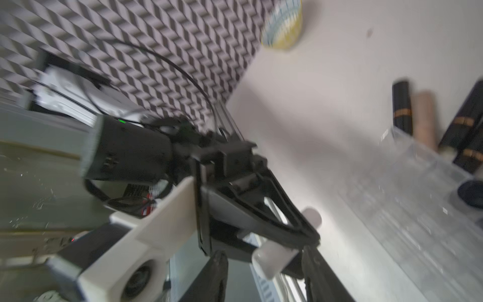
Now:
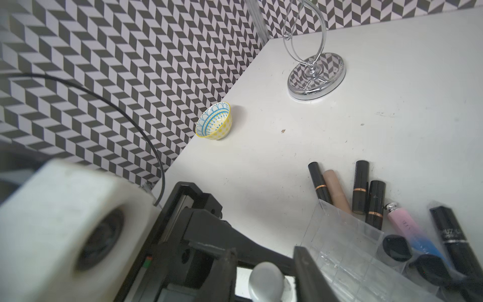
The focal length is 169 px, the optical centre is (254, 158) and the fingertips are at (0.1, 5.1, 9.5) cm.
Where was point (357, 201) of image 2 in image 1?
[451, 135]
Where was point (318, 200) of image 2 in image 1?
[392, 127]
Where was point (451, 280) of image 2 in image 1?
out of view
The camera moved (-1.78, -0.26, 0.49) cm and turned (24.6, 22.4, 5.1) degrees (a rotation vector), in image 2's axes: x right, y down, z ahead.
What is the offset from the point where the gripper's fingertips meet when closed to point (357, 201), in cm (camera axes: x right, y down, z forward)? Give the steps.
Same point in image 1: (451, 135)
Lens distortion: small, but non-square pixels can throw off triangulation
Depth by eye ~ 25.4 cm
Right of the camera ~ 15.3 cm
Down from the camera ~ 6.0 cm
Offset = (right, down, depth) - fingertips = (15.3, 6.0, 25.4) - (0.1, 5.1, 9.5) = (15.2, 0.9, 15.9) cm
Would the fingertips close on that exact spot? no
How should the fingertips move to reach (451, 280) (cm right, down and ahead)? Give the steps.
Same point in image 1: out of view, so can't triangulate
Depth by eye ~ 17.8 cm
Right of the camera ~ 21.0 cm
Down from the camera ~ 12.2 cm
Offset = (right, down, depth) - fingertips = (21.0, 12.2, 17.8) - (0.1, 5.1, 9.5) = (20.9, 7.1, 8.3) cm
Would the fingertips close on that exact spot? no
